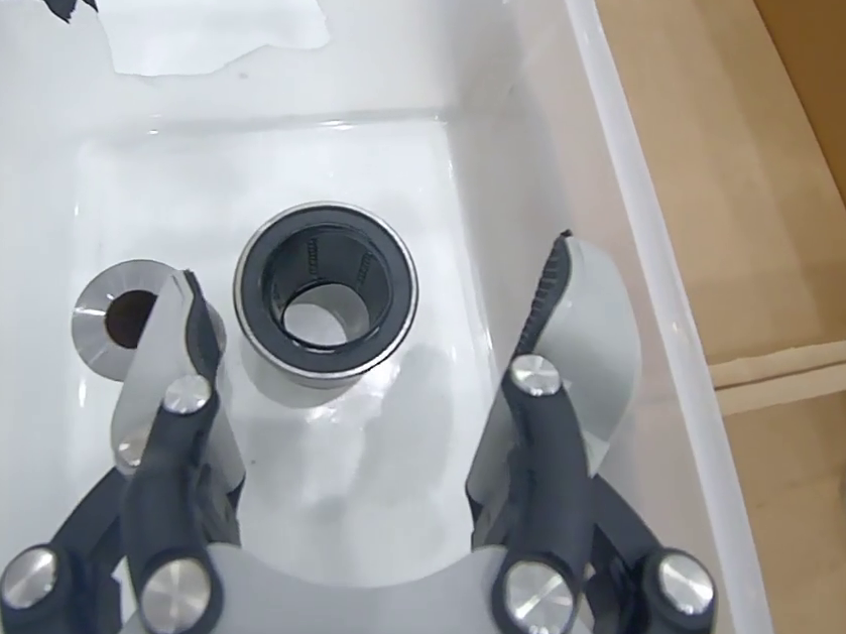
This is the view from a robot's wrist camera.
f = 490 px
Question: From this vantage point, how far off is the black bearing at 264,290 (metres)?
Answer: I'd say 0.139 m.

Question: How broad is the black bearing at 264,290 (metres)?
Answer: 0.052 m or so.

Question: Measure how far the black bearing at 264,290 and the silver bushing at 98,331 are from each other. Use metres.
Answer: Estimated: 0.053 m.

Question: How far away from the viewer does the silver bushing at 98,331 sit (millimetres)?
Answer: Around 144 mm.

